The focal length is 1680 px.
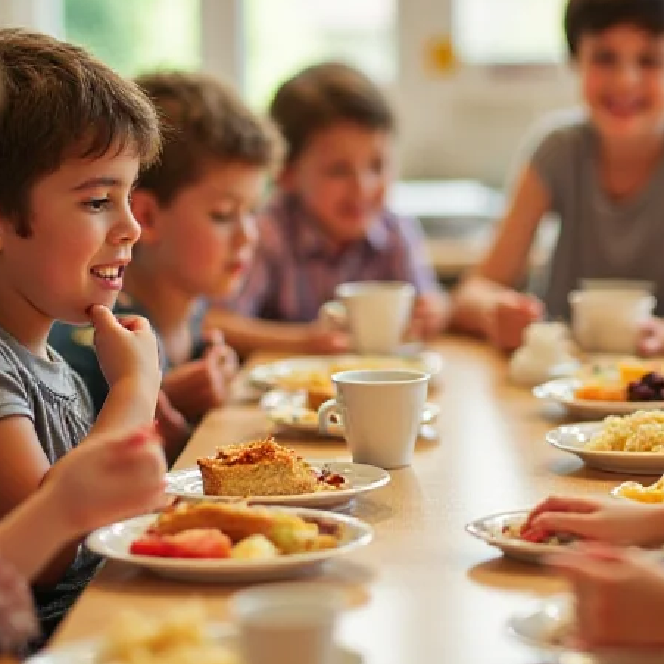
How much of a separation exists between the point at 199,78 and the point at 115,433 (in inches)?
48.8

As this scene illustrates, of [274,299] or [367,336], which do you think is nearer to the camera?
[367,336]

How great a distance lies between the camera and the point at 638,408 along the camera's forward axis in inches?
76.8

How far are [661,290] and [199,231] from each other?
1.03 meters

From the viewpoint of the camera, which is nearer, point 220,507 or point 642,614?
point 642,614

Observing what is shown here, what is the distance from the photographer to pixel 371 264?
317 cm

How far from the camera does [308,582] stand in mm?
1261

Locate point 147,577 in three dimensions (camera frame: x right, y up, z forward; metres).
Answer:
(-0.14, -0.19, 1.28)

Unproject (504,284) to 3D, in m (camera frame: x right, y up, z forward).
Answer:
(0.33, 0.09, 3.23)

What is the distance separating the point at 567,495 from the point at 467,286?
1.72 metres

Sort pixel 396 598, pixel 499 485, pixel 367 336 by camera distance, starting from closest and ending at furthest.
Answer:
1. pixel 396 598
2. pixel 499 485
3. pixel 367 336

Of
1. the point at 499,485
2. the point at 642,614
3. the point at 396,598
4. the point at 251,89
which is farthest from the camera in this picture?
the point at 251,89

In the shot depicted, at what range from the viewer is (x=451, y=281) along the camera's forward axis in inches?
161

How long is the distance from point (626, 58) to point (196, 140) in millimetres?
939

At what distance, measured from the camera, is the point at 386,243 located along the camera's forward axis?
319 centimetres

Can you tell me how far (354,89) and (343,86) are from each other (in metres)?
0.02

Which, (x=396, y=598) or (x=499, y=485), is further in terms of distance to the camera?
(x=499, y=485)

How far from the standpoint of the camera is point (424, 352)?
264 centimetres

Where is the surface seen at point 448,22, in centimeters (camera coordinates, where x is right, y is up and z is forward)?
(32, 84, 455)

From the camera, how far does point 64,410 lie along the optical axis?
179cm

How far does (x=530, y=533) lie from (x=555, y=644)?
228 mm

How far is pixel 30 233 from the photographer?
1.76 meters

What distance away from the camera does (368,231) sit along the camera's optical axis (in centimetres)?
315
